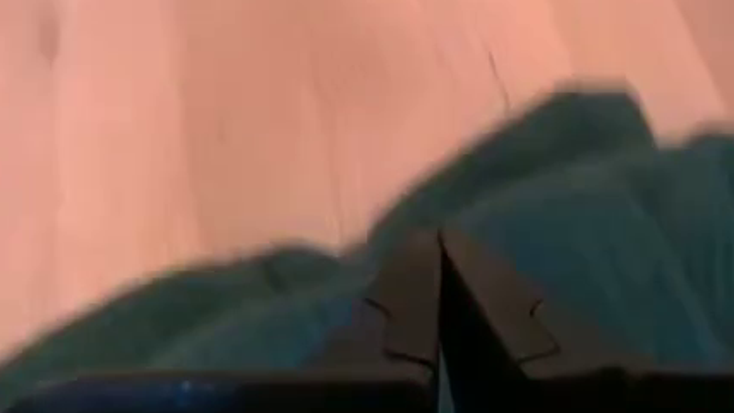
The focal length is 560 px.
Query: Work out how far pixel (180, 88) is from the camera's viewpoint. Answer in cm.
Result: 20.5
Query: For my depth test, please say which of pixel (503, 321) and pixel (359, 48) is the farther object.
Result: pixel (359, 48)
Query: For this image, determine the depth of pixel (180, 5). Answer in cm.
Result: 21.5
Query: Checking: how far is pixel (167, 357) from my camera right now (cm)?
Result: 17.3
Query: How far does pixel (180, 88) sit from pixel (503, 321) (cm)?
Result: 17.0
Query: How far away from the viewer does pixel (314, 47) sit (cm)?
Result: 20.6
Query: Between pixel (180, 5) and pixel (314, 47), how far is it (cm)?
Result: 5.8
